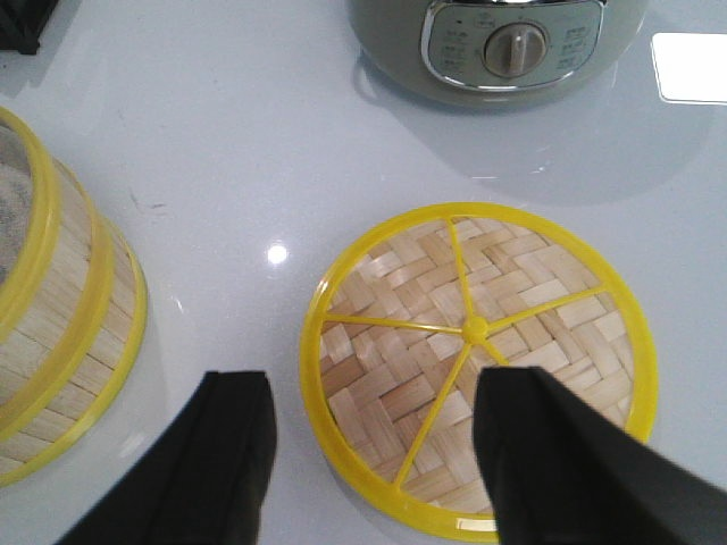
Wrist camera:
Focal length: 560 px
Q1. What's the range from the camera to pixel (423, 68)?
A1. 16.7 in.

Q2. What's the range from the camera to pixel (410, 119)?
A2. 18.7 in.

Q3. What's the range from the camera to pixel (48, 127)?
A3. 19.4 in.

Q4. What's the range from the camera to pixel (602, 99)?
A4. 18.7 in.

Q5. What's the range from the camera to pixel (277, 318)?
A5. 15.6 in.

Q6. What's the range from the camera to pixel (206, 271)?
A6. 16.4 in.

